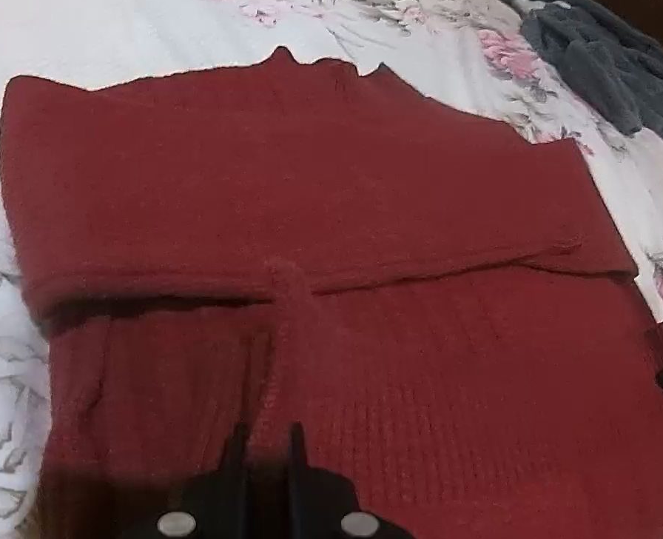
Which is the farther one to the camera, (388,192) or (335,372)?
(388,192)

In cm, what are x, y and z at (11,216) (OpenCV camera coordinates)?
(-13.9, -2.8, 16.5)

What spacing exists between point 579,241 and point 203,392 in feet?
1.091

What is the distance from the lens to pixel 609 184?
1.607 ft

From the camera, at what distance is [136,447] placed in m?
0.128

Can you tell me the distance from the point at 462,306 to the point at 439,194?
85 millimetres

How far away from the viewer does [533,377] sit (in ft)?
0.719

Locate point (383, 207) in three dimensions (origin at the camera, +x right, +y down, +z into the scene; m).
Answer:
(0.030, -0.036, 0.260)

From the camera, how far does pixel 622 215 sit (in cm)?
45.5

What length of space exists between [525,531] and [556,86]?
66.8cm

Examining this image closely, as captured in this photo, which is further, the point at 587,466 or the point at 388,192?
the point at 388,192

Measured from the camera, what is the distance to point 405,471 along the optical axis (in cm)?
15.0

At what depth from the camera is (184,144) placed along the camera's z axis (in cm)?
22.9

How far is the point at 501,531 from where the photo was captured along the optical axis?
0.148 metres

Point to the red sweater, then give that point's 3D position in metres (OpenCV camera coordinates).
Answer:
(302,198), at (-0.015, -0.037, 0.237)

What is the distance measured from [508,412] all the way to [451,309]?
66mm

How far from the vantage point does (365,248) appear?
23.4 centimetres

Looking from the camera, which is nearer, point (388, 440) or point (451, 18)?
point (388, 440)
